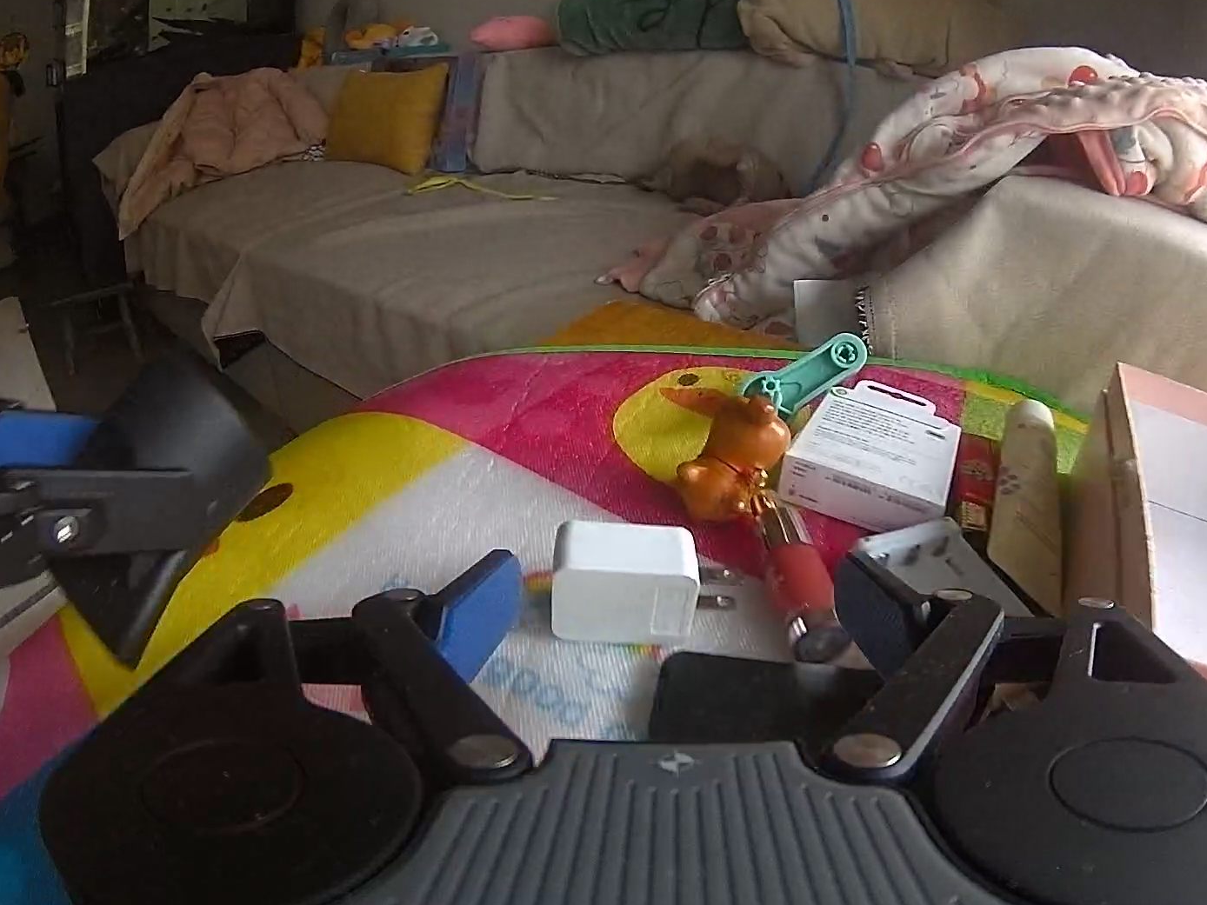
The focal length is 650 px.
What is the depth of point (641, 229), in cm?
83.2
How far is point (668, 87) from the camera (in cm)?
105.3
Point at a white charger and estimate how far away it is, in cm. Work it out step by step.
Position in the image: (625, 583)
Endpoints: (553, 579), (699, 587)
Size in pixels = √((699 − 553)² + (587 − 579)²) = 146 px
True size ≈ 4.2 cm
Depth = focal length × true size / size in pixels = 650 × 4.2 / 146 = 18.7 cm
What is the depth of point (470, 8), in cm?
143.8
